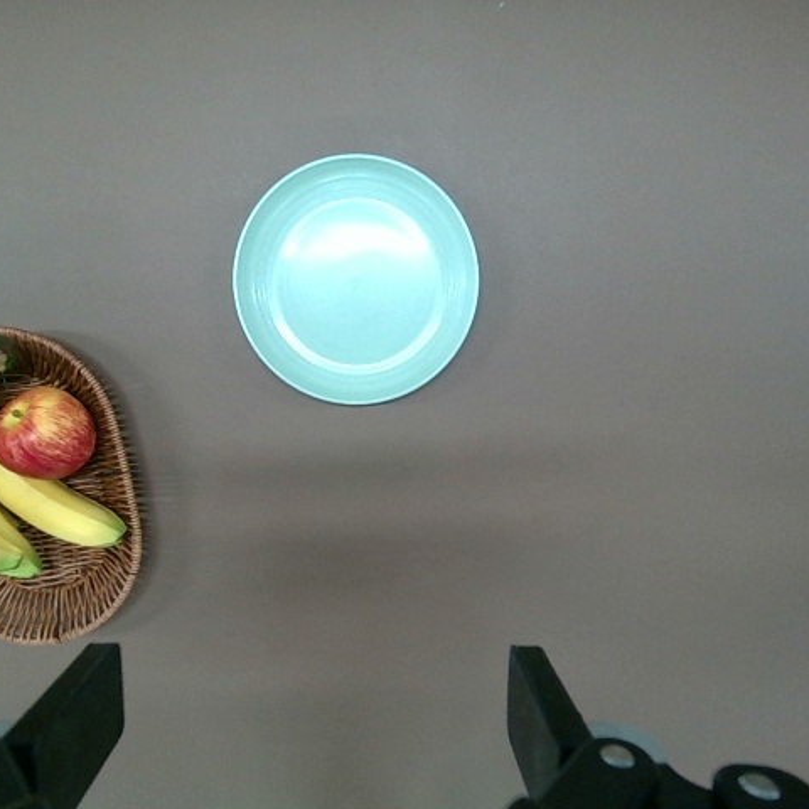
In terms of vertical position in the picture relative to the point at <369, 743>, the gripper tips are further up.
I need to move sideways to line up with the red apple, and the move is 0.23 m left.
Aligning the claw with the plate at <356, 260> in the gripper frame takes 0.01 m right and 0.15 m up.
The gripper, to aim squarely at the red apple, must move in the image up.
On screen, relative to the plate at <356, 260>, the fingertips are lower.
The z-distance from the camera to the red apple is 0.50 m.
